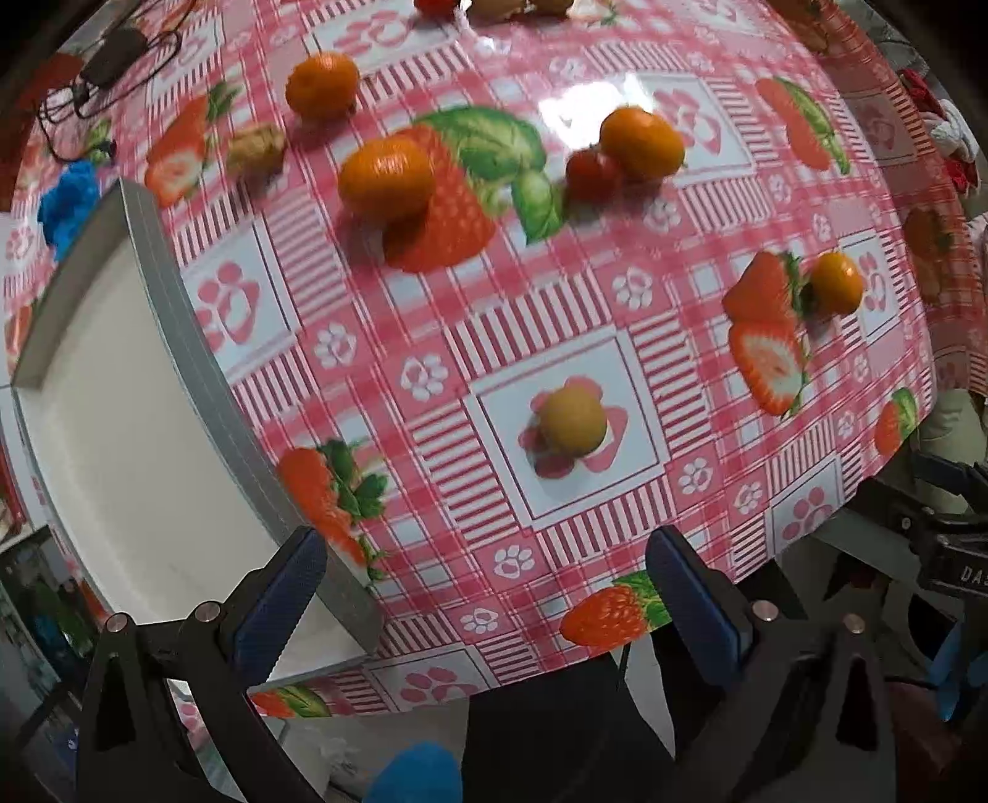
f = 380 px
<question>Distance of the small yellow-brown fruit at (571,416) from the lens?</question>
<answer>13.7 cm</answer>
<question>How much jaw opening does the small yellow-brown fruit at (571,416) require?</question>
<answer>2.5 cm</answer>
